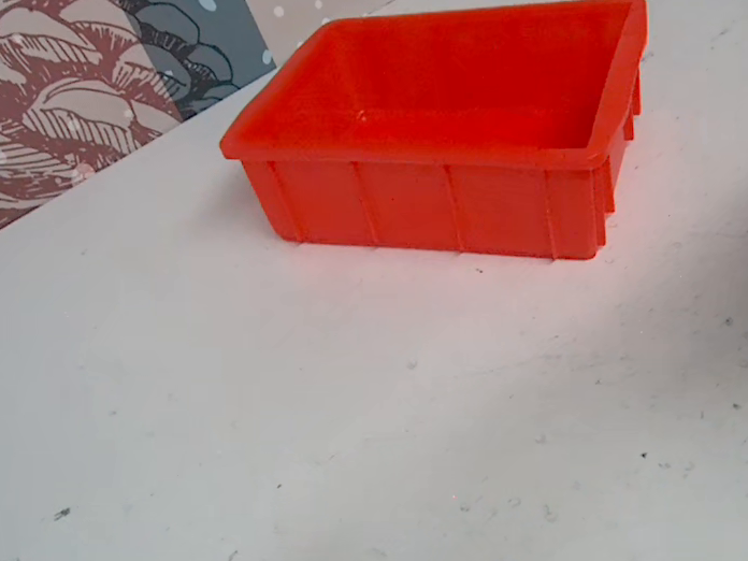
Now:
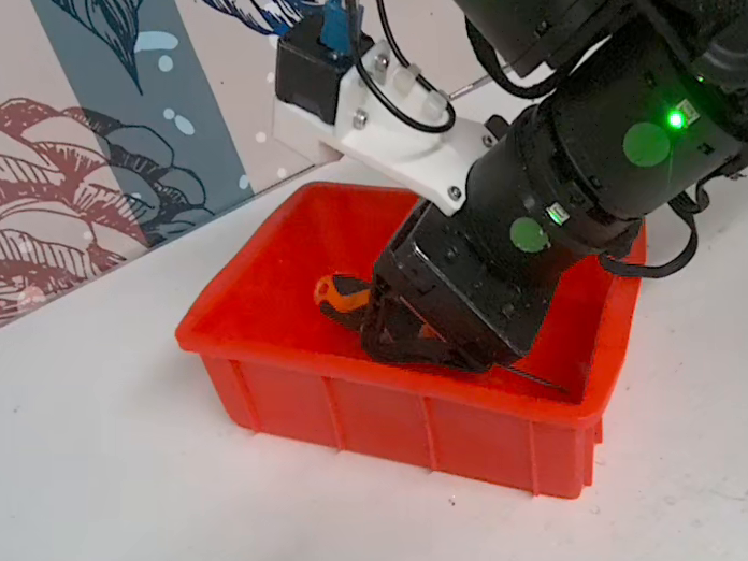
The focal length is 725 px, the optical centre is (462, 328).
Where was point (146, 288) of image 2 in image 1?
[187, 147]
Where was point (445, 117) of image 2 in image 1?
moved
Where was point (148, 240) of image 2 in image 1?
[183, 115]
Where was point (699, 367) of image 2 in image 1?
[703, 142]
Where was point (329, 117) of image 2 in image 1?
moved
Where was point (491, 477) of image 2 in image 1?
[513, 245]
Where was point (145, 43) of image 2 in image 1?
out of view
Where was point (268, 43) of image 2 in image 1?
out of view
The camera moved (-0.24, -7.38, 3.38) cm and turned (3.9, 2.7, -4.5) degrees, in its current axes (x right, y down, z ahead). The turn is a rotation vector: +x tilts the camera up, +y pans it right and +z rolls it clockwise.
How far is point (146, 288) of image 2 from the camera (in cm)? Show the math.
Same point in image 1: (187, 147)
Lens distortion: small, but non-square pixels can throw off triangulation
Depth by eye ≈ 46.6 cm
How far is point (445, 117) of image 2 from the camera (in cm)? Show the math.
Same point in image 1: it moved, so can't triangulate
Depth by eye ≈ 30.4 cm
